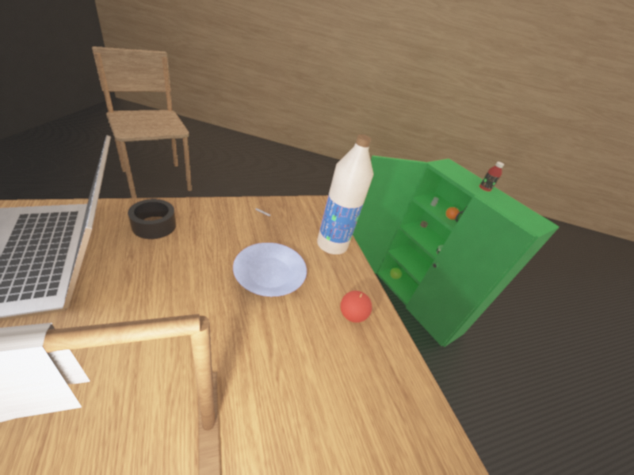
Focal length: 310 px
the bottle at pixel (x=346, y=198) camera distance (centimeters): 72.5
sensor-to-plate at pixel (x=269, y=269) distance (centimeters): 75.0
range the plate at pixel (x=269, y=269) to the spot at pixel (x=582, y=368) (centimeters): 211.1
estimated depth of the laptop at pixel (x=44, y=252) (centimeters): 65.3
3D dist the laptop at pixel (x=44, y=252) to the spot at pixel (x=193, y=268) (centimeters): 29.7
